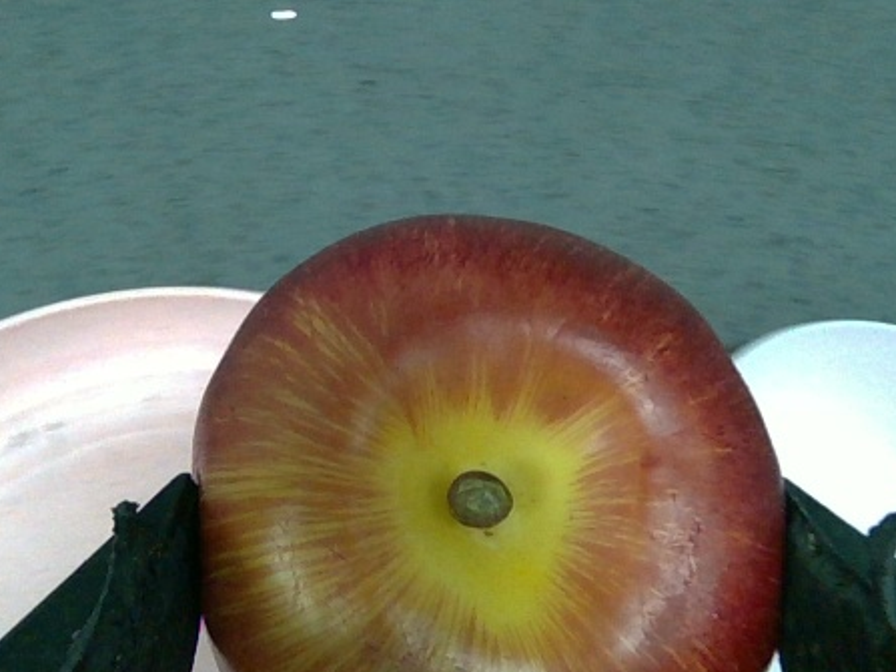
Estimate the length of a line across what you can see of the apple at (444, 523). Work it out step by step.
Real span ≈ 6.6 cm
Edge pixels: (203, 523), (782, 523)
Apparent span = 782 − 203 = 579 px
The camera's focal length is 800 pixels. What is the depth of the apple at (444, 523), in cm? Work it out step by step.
Depth = focal length × real span / apparent span = 800 × 6.6 / 579 = 9.1 cm
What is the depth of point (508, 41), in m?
0.31
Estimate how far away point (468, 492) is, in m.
0.09
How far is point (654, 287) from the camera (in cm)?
9.7
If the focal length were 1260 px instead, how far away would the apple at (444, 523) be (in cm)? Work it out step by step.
Depth = focal length × real span / apparent span = 1260 × 6.6 / 579 = 14.4 cm
